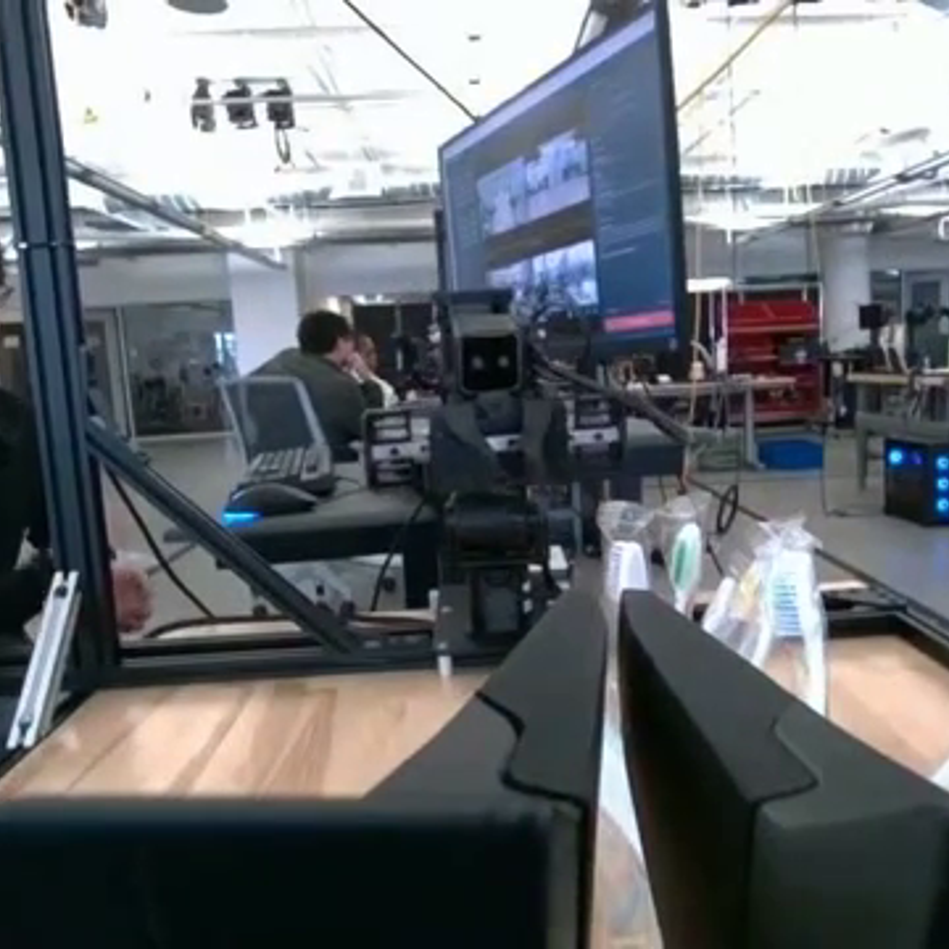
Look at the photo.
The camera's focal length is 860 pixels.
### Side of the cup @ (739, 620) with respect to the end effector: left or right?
right

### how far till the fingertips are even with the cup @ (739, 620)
roughly 251 mm

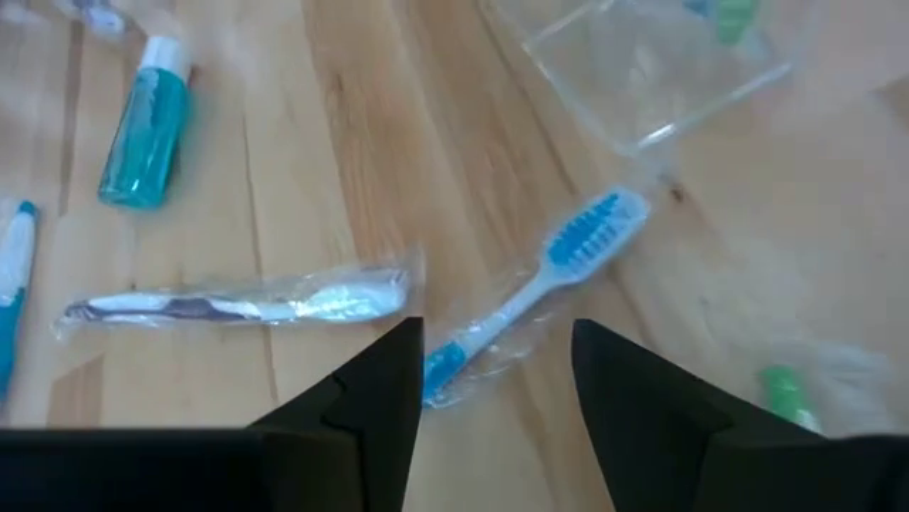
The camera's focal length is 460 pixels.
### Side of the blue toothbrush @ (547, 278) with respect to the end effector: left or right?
right

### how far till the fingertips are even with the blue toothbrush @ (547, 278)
roughly 26 mm

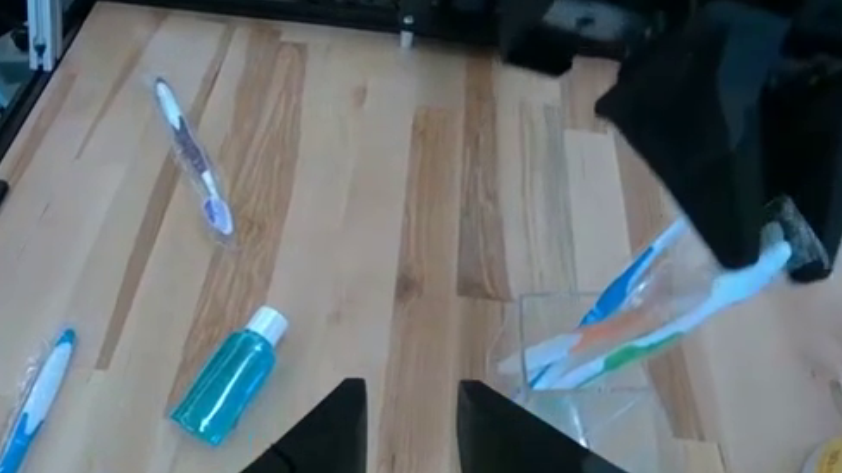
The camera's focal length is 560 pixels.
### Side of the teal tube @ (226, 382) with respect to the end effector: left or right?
left

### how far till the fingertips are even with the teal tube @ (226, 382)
roughly 204 mm

